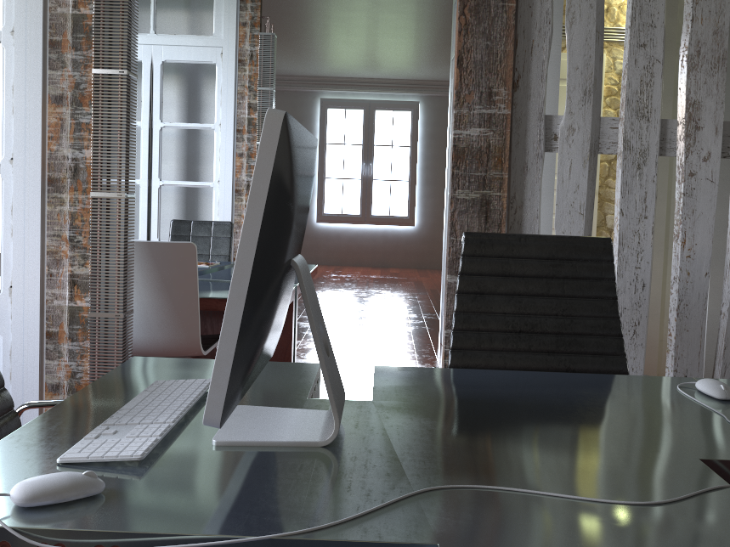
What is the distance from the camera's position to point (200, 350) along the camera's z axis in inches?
119

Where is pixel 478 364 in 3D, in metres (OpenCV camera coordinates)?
(0.31, 0.24, 2.03)

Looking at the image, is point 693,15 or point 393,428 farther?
point 693,15

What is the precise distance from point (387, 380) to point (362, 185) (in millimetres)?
10542

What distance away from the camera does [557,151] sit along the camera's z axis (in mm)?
2396

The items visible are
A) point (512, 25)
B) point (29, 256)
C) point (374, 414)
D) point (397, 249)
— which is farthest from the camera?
point (397, 249)

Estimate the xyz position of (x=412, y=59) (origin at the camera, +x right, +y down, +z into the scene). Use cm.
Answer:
(64, -289, 1001)

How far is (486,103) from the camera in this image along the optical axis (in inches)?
91.6

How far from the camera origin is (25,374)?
256 cm

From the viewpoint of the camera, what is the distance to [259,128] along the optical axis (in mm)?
5562

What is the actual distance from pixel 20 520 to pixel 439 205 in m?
11.4

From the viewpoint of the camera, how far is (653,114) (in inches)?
92.9

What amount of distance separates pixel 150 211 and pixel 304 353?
1591 millimetres

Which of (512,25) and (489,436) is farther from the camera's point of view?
(512,25)

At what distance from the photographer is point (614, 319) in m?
2.06

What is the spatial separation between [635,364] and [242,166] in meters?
3.76

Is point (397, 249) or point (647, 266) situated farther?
point (397, 249)

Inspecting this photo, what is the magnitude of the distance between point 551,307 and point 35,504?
1489 millimetres

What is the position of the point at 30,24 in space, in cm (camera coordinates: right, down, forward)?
(-109, -81, 244)

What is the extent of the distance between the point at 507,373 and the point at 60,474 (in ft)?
3.30

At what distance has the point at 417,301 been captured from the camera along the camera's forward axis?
820 cm

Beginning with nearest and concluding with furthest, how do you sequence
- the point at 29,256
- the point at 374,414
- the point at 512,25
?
the point at 374,414, the point at 512,25, the point at 29,256

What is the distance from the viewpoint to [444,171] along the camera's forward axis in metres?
12.0
